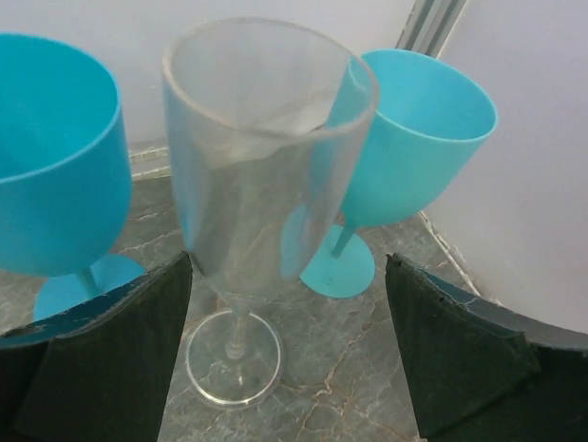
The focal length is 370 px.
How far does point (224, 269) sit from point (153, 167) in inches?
9.67

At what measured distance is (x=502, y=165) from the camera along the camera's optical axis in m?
0.34

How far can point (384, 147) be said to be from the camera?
0.18 metres

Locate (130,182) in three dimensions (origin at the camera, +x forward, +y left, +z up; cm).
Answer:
(16.7, 7.4, 1.7)

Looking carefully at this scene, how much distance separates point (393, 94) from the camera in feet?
0.74

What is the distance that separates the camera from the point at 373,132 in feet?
0.58

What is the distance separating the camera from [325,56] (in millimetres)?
101

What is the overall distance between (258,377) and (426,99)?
0.21 m

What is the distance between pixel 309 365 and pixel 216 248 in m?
0.17

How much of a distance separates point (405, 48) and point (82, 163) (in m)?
0.35

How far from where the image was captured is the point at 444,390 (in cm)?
9.4

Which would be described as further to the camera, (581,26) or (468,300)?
(581,26)

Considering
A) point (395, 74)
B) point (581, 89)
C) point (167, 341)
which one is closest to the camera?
point (167, 341)

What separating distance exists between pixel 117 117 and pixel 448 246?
369 millimetres

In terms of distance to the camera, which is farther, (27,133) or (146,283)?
(27,133)

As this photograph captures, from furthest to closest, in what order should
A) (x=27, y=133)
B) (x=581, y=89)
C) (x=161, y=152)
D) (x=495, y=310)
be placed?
1. (x=161, y=152)
2. (x=581, y=89)
3. (x=27, y=133)
4. (x=495, y=310)

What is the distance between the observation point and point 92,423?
76mm

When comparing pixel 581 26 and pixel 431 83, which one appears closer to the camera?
pixel 431 83

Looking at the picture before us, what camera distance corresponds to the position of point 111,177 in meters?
0.14

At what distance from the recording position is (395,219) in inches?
9.03

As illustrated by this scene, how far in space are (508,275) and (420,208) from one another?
7.80 inches

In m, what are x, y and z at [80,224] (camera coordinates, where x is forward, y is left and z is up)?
(0.142, 0.083, -0.001)

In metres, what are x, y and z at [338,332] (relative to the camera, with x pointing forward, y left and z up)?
(0.278, -0.033, -0.084)
